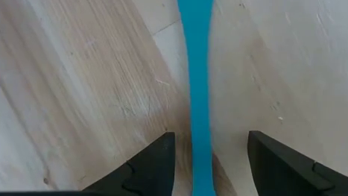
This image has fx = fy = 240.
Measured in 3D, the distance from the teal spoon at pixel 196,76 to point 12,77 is 8.9 centimeters.
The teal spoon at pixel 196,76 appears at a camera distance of 11.1 centimeters.
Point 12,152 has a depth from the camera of 12.4 centimeters.
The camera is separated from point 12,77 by 12.3 centimeters.
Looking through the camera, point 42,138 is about 12.2 centimeters away.
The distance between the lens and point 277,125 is 10.7 centimeters.
